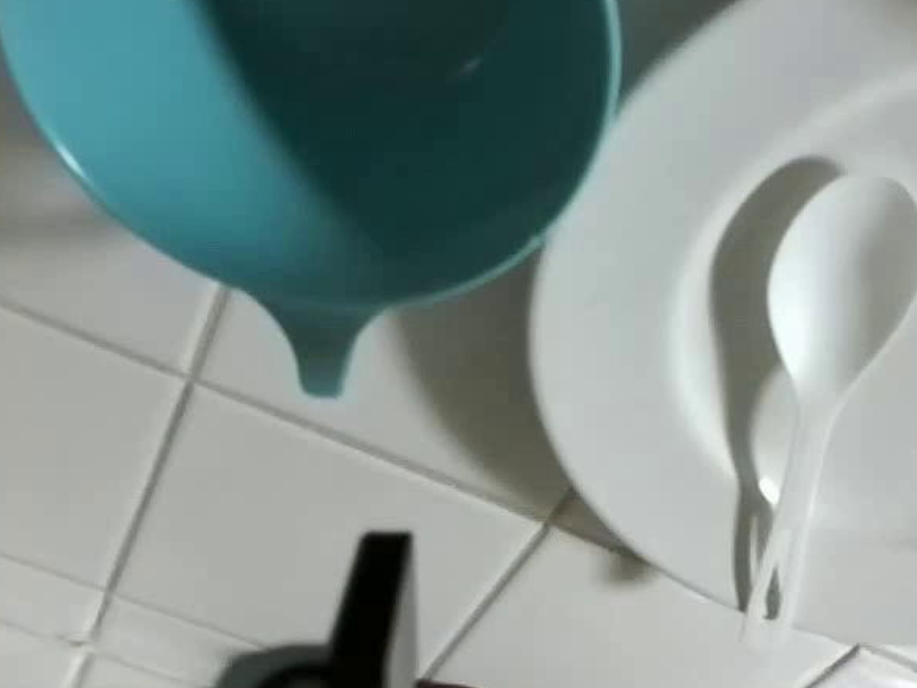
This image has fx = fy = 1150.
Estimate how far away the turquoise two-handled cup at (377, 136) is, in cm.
18.8
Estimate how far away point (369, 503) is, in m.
0.34
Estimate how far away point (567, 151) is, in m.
0.20
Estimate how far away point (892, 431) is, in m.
0.29
